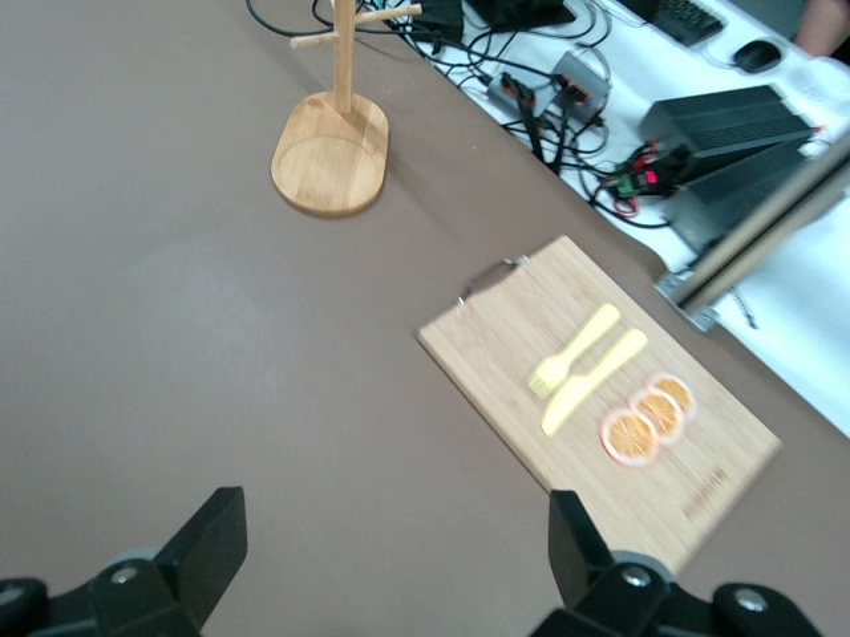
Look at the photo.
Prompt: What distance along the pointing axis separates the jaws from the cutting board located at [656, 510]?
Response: About 0.312 meters along the axis.

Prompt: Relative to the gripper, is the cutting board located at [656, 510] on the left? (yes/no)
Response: No

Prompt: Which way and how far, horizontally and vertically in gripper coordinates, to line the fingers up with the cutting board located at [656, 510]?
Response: The gripper should go 0.226 meters right and 0.143 meters down.

